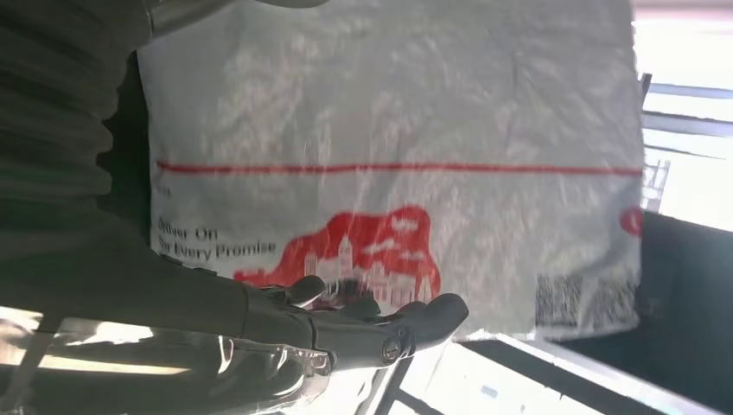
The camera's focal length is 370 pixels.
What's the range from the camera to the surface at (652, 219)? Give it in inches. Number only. 11.7
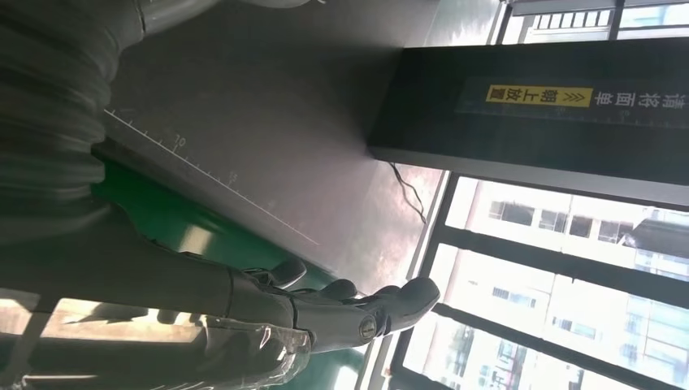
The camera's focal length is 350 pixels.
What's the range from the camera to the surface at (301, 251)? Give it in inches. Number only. 12.7
